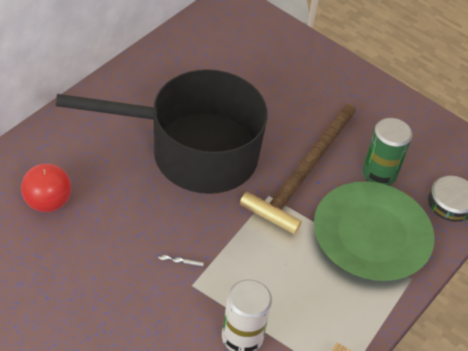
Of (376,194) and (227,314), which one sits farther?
(376,194)

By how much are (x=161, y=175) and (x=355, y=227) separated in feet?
1.172

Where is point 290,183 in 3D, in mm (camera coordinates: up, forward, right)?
(-14, 1605, 101)

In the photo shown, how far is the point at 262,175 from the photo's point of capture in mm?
1645

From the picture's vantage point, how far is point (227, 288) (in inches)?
58.48

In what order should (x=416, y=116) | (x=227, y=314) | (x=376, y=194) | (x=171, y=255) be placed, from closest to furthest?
(x=227, y=314), (x=171, y=255), (x=376, y=194), (x=416, y=116)

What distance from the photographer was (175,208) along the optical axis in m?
1.579

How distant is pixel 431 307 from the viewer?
230.8 centimetres

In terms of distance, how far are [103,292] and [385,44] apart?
5.701 ft

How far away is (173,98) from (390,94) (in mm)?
449

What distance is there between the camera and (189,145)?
1669 mm

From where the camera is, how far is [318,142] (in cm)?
167.4

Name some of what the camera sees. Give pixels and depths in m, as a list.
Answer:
- can (450, 198): 1.605 m

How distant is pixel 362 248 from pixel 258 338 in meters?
0.282

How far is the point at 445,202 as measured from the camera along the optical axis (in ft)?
5.241

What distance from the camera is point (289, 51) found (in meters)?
1.859

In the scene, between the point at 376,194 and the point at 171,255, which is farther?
the point at 376,194

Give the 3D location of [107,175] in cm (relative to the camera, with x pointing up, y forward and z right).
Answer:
(-0.1, 161.2, -22.6)
